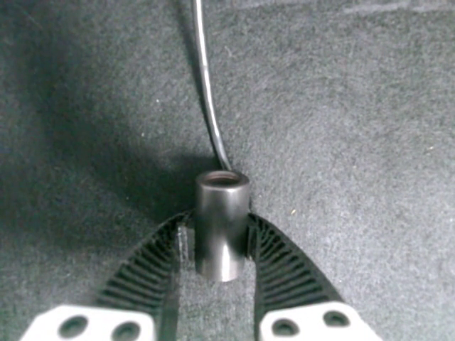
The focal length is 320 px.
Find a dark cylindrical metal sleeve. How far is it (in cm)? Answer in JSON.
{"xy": [222, 190], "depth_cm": 10.3}
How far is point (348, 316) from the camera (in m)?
0.08
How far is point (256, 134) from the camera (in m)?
0.12
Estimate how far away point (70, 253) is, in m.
0.13
